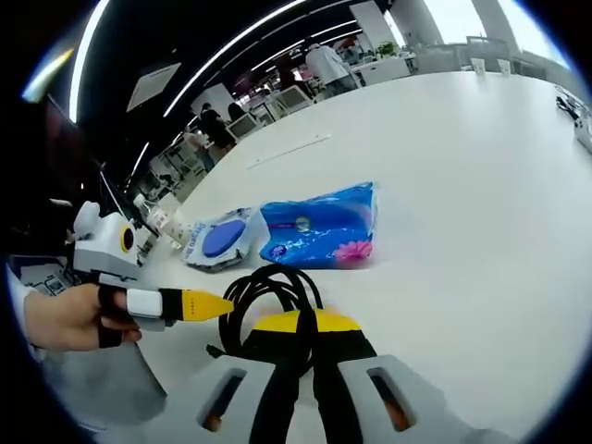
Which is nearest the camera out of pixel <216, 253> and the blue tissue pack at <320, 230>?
The blue tissue pack at <320, 230>
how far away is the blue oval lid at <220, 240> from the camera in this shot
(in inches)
12.2 in
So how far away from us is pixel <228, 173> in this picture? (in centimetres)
67.3 cm
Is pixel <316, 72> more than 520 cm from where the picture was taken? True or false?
False
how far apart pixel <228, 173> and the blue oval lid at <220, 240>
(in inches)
17.7 in
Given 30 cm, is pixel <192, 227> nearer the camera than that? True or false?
False
